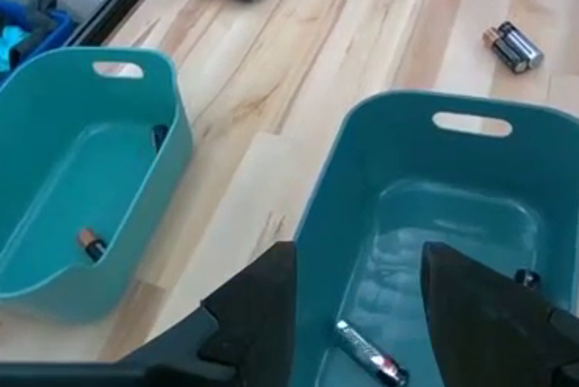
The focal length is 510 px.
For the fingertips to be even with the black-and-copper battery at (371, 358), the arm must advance 143 millimetres.
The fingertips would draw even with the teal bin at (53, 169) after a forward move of 315 millimetres.
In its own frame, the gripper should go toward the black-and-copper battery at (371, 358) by 24 millimetres to the right and 138 millimetres down.
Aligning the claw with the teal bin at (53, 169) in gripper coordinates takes 233 millimetres to the left and 82 millimetres down.
